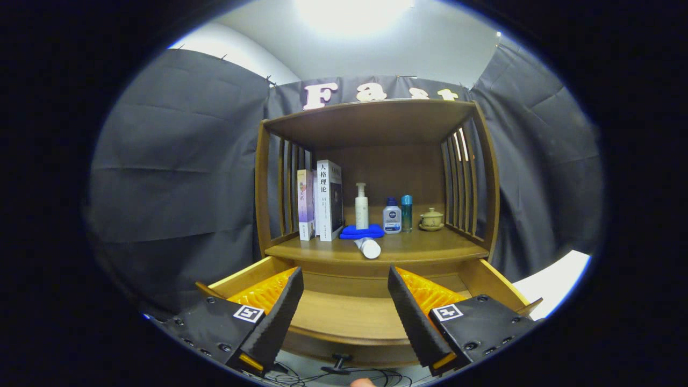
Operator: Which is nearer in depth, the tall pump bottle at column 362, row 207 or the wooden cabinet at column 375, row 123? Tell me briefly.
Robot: That would be the wooden cabinet.
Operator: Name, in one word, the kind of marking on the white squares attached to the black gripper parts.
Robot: Fiducial
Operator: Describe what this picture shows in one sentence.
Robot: A wooden cabinet with an open drawer holds books, bottles and a small lidded cup, with two gripper jaws in front and dark curtains around it.
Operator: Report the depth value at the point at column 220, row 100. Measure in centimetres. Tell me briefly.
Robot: The camera is 73 cm from the point at column 220, row 100.
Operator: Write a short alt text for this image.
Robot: Gripper jaws before a wooden shelf unit
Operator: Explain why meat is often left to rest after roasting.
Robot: Resting lets the juices settle back through the meat, so less is lost when it is carved.
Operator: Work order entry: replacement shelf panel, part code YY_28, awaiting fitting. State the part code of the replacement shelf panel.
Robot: YY_28
